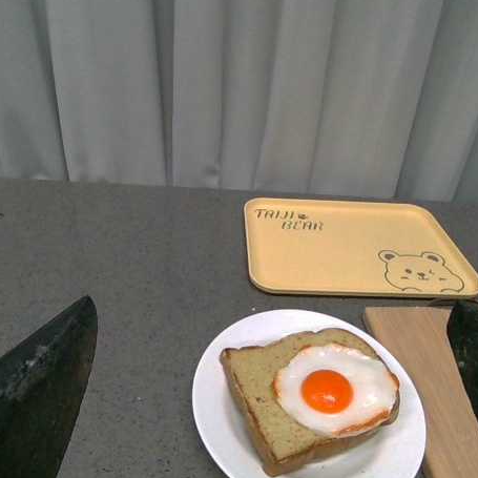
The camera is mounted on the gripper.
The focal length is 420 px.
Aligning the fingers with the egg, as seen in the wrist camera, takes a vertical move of 201 millimeters down.
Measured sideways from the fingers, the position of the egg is 75 millimeters right.
